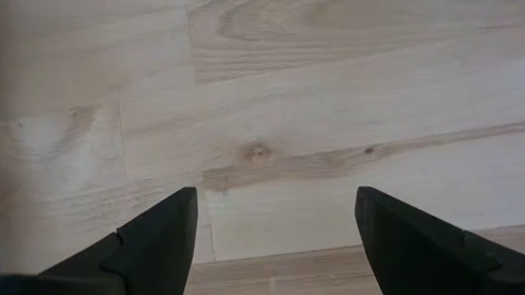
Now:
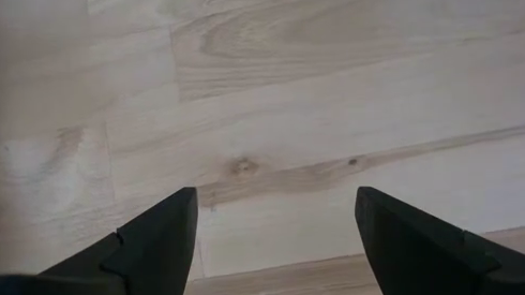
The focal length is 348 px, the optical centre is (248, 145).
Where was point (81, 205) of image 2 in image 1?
[94, 185]
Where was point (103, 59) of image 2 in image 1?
[118, 38]
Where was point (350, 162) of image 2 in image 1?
[366, 151]
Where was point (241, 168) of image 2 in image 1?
[255, 153]
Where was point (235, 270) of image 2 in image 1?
[246, 255]
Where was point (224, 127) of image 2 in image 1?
[239, 110]
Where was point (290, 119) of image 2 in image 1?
[307, 105]
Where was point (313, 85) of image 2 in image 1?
[331, 70]
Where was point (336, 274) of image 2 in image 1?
[348, 262]
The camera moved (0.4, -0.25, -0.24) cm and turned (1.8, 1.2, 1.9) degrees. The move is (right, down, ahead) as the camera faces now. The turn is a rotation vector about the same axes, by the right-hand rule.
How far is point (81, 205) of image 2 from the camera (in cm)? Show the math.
Match in image 1: (94, 185)
Lens distortion: small
Corrected for the turn = (94, 185) rotated by (-1.8, -1.2, -1.9) degrees = (86, 202)
Disparity in x = 86 - 81 = 5 px, too small to triangulate
Depth by eye: about 19.6 cm
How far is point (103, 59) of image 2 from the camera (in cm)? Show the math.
Match in image 1: (118, 38)
Lens distortion: small
Corrected for the turn = (118, 38) rotated by (-1.8, -1.2, -1.9) degrees = (108, 54)
Disparity in x = 108 - 103 = 5 px, too small to triangulate
Depth by eye: about 20.5 cm
